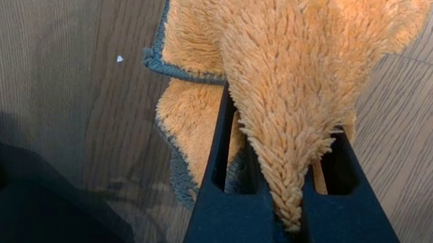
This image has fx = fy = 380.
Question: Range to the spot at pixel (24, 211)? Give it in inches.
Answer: Approximately 16.4in

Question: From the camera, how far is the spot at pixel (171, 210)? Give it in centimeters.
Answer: Approximately 52.3cm

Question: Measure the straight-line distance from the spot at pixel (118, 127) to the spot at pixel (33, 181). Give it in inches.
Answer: Approximately 6.0in

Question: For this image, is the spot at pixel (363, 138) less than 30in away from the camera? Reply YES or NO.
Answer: YES

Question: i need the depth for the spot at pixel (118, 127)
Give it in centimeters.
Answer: Approximately 47.0cm

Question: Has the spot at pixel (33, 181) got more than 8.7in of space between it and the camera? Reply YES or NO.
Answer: YES

